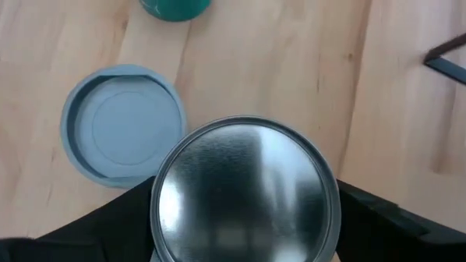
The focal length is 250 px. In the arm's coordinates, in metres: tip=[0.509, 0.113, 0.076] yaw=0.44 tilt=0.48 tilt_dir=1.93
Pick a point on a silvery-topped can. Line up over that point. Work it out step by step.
Silvery-topped can: at (244, 198)
Where the gripper would land: (243, 184)
Offset right in the image ~ -0.002 m
Offset up in the image ~ -0.005 m
Image right, in the arm's axes = (cos(yaw), sin(yaw)) = (cos(0.44), sin(0.44)) = (0.905, 0.426)
Image up, in the arm's axes = (-sin(yaw), cos(yaw)) = (-0.426, 0.905)
Move = offset right * image right + offset up * image up = -0.002 * (0.905, 0.426) + (-0.005) * (-0.426, 0.905) = (0.000, -0.005) m
Goal = tip + move = (0.509, 0.113) + (0.000, -0.005) = (0.509, 0.108) m
Distance to move = sqrt(0.000**2 + (-0.005)**2) = 0.005 m
Lined up already (within 0.02 m)? 0.005 < 0.02, so yes
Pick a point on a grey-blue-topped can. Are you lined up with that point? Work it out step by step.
Grey-blue-topped can: at (124, 124)
Where the gripper would land: (243, 184)
Offset right in the image ~ -0.061 m
Offset up in the image ~ 0.031 m
Image right, in the arm's axes = (cos(yaw), sin(yaw)) = (cos(0.44), sin(0.44)) = (0.905, 0.426)
Image up, in the arm's axes = (-sin(yaw), cos(yaw)) = (-0.426, 0.905)
Move = offset right * image right + offset up * image up = -0.061 * (0.905, 0.426) + 0.031 * (-0.426, 0.905) = (-0.068, 0.002) m
Goal = tip + move = (0.509, 0.113) + (-0.068, 0.002) = (0.441, 0.115) m
Distance to move = sqrt((-0.068)**2 + 0.002**2) = 0.068 m
Lined up (within 0.02 m)? 0.068 >= 0.02, so no
